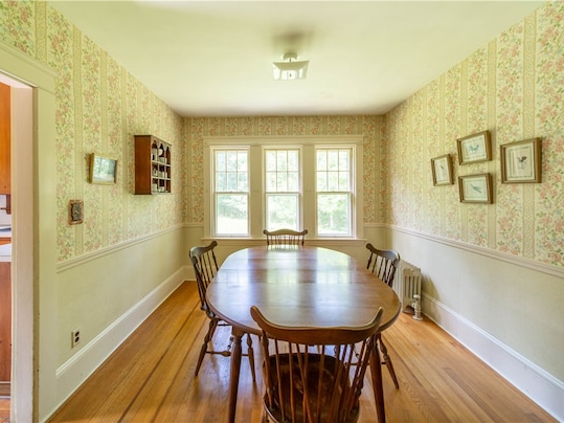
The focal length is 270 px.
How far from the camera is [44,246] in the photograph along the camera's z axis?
150 centimetres

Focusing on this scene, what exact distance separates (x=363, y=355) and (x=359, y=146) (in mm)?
3416

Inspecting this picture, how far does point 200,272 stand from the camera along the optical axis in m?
2.01

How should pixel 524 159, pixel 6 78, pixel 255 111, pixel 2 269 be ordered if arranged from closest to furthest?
1. pixel 6 78
2. pixel 2 269
3. pixel 524 159
4. pixel 255 111

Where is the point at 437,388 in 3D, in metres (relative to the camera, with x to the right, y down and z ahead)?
(1.05, 1.21, 1.93)

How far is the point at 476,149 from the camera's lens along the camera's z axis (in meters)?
2.34

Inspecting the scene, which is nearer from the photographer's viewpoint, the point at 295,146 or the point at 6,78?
the point at 6,78

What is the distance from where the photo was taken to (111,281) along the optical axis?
2223mm

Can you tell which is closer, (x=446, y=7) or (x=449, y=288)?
(x=446, y=7)

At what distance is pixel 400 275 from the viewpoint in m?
3.17

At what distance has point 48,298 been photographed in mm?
1542

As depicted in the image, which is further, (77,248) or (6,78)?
(77,248)

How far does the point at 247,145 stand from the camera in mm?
4045

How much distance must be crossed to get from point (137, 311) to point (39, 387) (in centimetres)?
116

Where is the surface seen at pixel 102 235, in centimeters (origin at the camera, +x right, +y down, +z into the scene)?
(-147, 19, 209)

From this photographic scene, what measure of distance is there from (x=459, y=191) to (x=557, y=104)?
93 cm

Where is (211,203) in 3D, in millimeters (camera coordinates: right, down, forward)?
(-1092, -120, 4081)

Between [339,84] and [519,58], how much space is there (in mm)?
1409

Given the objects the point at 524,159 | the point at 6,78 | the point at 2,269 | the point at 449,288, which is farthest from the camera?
the point at 449,288

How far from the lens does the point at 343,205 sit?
13.8 ft

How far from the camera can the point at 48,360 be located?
1.55 metres

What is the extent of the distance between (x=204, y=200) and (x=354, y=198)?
7.45 feet

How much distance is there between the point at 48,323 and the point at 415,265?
11.4 feet
